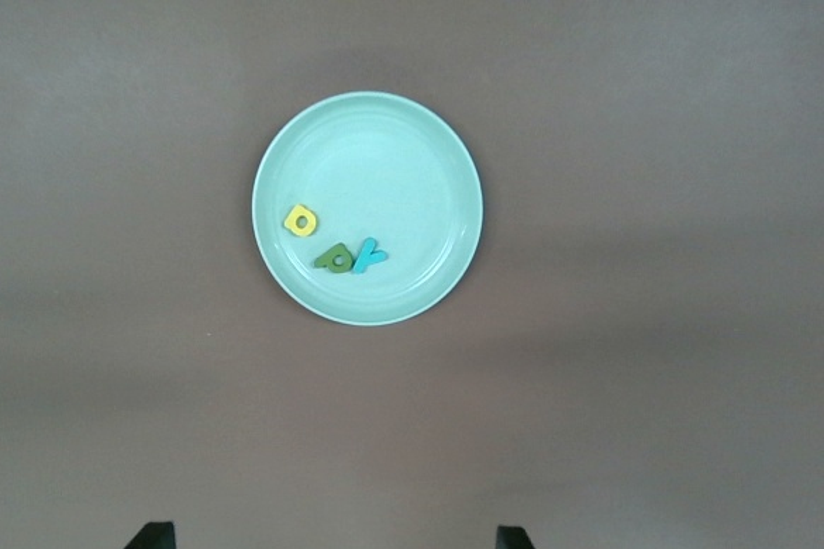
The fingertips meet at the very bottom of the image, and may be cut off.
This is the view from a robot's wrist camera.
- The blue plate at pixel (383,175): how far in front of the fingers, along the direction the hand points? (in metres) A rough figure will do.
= 0.33
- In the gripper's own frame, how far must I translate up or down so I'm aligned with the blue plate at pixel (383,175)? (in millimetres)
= up 166
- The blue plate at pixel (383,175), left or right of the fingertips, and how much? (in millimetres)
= right 20
